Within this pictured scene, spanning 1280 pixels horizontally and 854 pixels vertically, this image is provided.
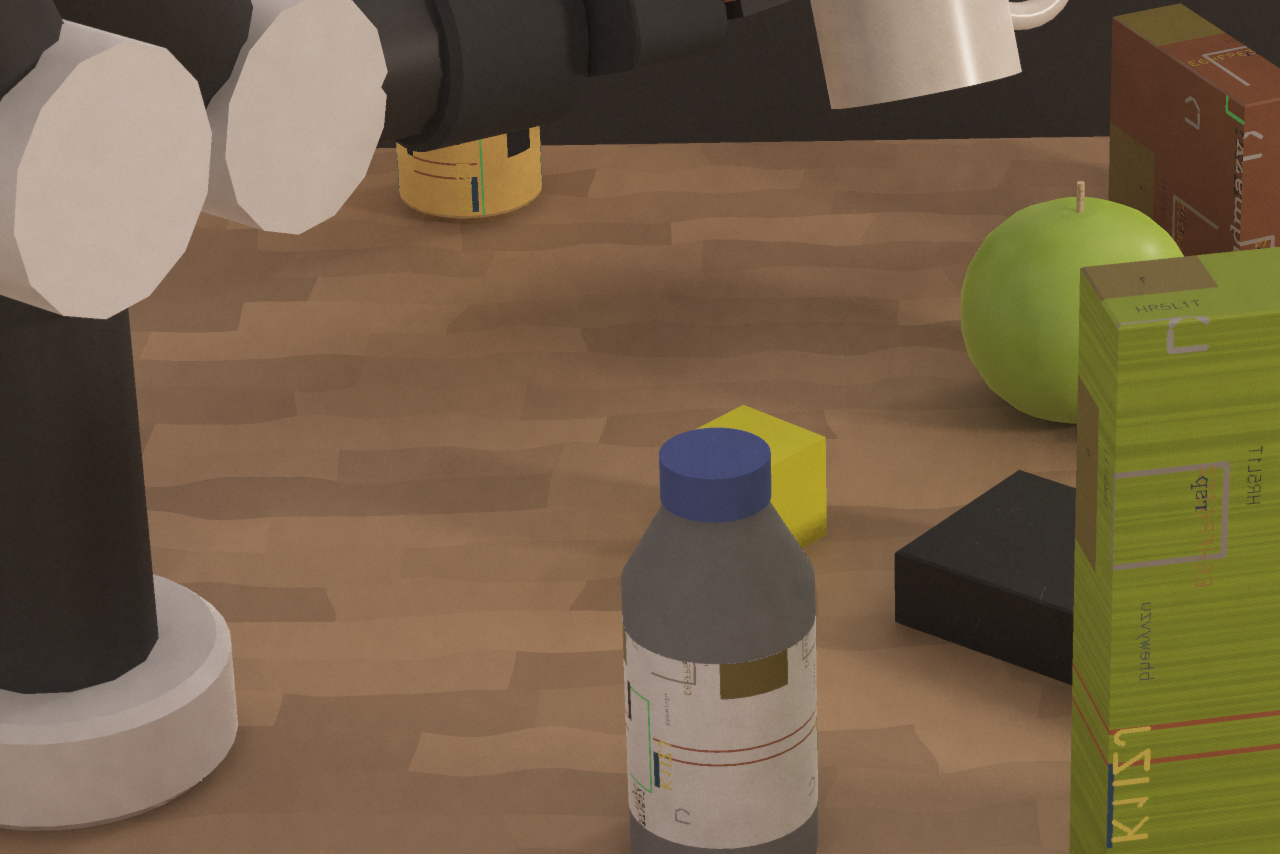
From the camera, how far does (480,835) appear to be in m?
1.22

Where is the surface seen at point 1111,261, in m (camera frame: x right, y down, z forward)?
(0.152, -0.053, 1.394)

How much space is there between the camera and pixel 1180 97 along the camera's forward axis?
152.3cm

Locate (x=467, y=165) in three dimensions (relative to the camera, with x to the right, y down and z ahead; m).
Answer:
(-0.063, -0.095, 1.577)

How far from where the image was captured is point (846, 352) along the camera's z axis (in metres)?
1.49

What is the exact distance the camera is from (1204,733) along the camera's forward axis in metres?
1.14

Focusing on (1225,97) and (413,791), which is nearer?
(413,791)

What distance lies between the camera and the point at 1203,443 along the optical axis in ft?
3.62

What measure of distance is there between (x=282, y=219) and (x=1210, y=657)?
360mm

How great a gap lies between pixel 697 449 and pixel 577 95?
28.6cm

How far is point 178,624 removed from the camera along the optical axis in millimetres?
1262

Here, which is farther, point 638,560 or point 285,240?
point 285,240

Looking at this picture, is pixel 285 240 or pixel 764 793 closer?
pixel 764 793

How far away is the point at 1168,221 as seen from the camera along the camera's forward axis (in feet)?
5.09

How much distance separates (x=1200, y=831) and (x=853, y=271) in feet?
1.40

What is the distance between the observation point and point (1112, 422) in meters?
1.10

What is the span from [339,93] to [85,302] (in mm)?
212

